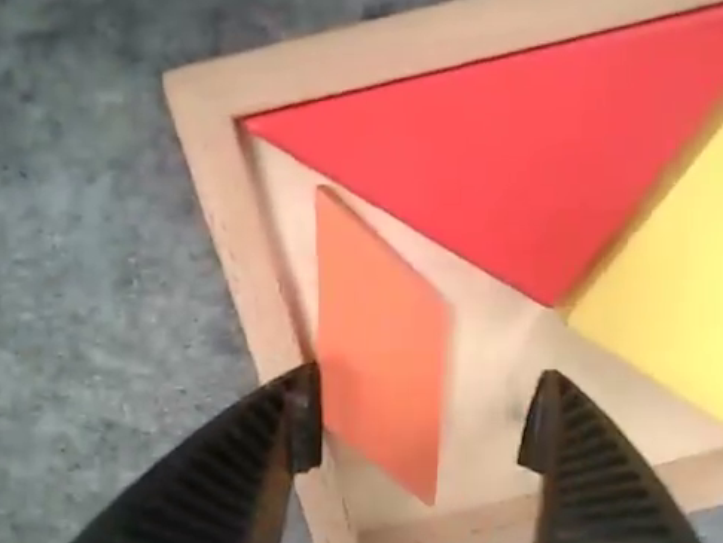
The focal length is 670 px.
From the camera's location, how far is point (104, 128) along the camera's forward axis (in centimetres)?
12.6

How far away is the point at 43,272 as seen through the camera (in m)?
0.134

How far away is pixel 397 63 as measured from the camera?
0.118 meters

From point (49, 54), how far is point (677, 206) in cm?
12.0

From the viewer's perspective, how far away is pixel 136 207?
0.432 ft

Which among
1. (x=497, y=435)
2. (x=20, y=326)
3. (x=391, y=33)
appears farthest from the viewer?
(x=497, y=435)

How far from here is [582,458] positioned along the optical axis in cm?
10.1

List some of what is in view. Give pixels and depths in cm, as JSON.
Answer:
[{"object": "large red triangle", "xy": [530, 161], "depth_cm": 12.8}, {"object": "orange parallelogram", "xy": [381, 354], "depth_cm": 14.3}]

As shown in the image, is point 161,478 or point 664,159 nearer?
point 161,478

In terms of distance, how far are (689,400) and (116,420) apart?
0.126m

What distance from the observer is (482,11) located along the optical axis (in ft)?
0.383

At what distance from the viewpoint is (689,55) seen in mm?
124

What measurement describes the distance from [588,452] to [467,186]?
0.173 feet

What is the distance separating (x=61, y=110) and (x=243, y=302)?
48mm

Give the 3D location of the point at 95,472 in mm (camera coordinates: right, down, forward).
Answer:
(-60, 45, 153)

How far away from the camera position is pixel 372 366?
14.4 centimetres

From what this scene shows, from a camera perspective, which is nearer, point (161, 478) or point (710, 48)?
point (161, 478)

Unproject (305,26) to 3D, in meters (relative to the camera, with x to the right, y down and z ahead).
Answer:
(-0.010, -0.045, 0.123)
